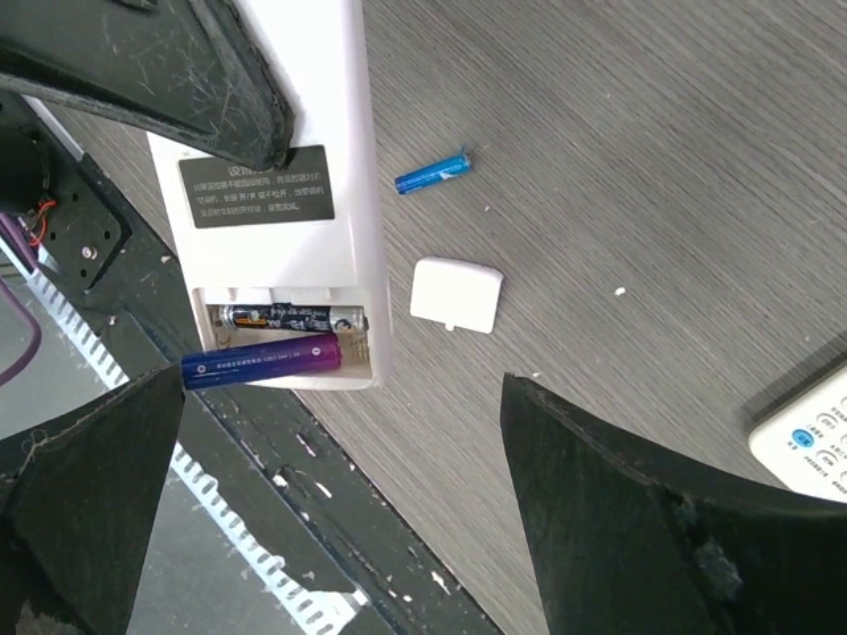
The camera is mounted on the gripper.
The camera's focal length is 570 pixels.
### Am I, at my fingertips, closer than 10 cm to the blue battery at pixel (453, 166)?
No.

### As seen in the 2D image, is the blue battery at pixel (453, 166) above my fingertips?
Yes.

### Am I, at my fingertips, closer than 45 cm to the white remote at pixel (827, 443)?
Yes.

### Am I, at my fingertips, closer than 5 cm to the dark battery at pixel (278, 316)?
Yes.

